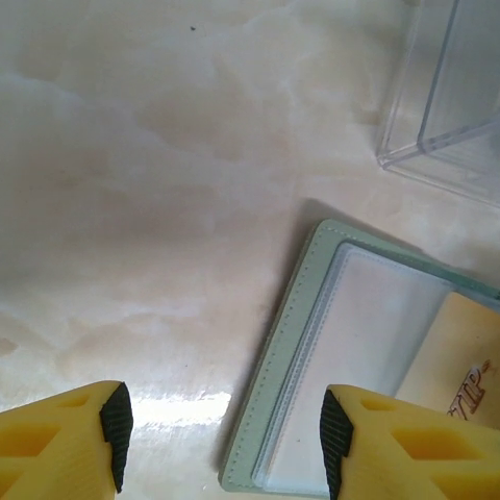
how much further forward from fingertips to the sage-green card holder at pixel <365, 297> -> 68 millimetres
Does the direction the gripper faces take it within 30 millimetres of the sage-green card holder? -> No
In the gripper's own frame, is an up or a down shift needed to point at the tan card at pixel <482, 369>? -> Down
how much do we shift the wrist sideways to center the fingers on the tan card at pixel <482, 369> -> Right: 102 millimetres
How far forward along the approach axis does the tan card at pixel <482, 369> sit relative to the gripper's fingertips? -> 56 millimetres
